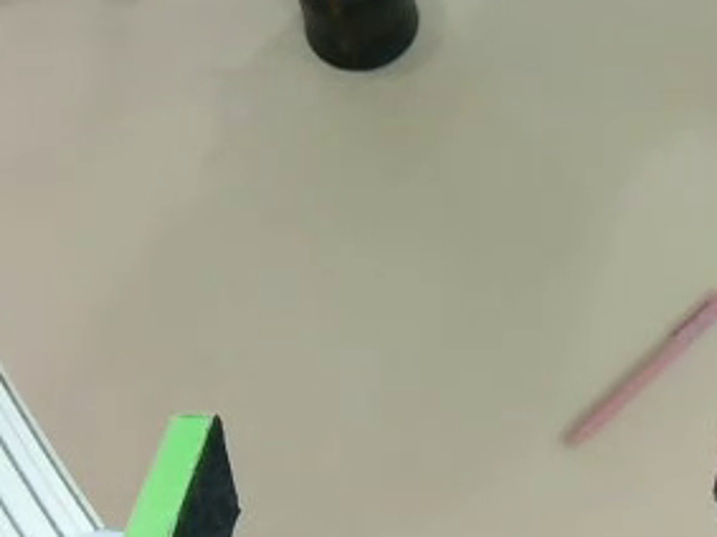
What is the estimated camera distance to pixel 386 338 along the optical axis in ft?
1.912

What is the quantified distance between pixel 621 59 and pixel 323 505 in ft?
1.188

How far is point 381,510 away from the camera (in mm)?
555

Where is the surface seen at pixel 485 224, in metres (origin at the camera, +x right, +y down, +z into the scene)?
(0.082, -0.028, 0.595)

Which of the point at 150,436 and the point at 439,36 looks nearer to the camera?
the point at 150,436

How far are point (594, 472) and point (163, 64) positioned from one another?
41.1cm

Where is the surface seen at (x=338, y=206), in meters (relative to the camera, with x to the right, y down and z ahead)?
(-0.014, -0.041, 0.610)

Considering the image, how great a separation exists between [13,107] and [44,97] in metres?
0.026

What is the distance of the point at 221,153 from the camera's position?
0.630 meters

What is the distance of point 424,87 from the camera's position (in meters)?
0.626

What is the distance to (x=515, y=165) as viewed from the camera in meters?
0.604

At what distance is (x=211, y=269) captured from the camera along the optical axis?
1.995 ft

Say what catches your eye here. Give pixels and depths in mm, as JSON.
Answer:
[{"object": "maroon pen", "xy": [644, 366], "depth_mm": 556}]

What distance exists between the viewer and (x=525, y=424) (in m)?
0.558

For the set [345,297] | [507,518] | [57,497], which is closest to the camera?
[507,518]

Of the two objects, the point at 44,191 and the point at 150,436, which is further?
the point at 44,191

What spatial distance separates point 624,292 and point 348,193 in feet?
0.631

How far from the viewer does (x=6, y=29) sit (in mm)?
680
